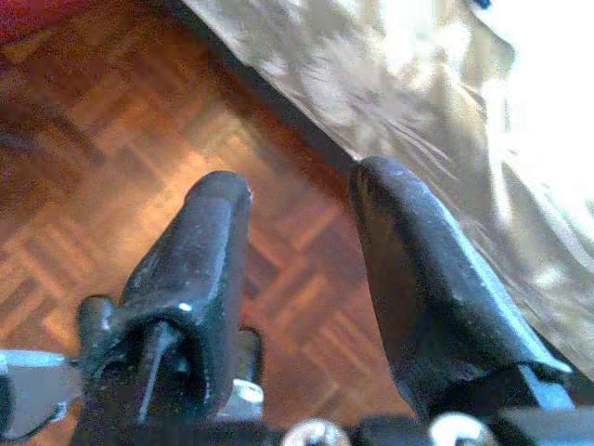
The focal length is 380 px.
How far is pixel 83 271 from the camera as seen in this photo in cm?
68.8

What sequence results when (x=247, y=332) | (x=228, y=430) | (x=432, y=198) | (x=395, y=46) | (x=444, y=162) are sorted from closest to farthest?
1. (x=228, y=430)
2. (x=432, y=198)
3. (x=395, y=46)
4. (x=444, y=162)
5. (x=247, y=332)

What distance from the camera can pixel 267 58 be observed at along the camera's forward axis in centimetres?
47.8

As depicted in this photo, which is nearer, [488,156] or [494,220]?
[488,156]

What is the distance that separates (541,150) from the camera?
0.276 m

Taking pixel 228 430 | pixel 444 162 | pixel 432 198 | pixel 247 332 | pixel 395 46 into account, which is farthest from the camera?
pixel 247 332

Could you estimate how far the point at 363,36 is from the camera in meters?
0.304

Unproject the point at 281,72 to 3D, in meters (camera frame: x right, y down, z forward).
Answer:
(-0.016, -0.187, 0.475)

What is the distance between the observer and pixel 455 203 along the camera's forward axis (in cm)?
38.3

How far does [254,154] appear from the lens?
695 mm

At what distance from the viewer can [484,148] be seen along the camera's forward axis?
0.298m

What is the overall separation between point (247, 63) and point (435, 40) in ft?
1.049

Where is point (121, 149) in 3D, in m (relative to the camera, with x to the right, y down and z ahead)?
(-0.325, -0.132, 0.696)

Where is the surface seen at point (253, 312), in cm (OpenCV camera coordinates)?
(-7.6, 17.4, 69.9)

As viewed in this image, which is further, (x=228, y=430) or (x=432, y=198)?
(x=432, y=198)

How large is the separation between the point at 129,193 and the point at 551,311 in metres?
0.673

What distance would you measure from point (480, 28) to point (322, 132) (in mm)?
280

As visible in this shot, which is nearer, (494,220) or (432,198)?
(432,198)

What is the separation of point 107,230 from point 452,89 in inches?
24.83

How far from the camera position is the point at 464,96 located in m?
0.282

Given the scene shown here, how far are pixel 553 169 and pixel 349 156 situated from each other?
0.275m

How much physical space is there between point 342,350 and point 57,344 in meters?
0.531

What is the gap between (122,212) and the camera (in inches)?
27.17
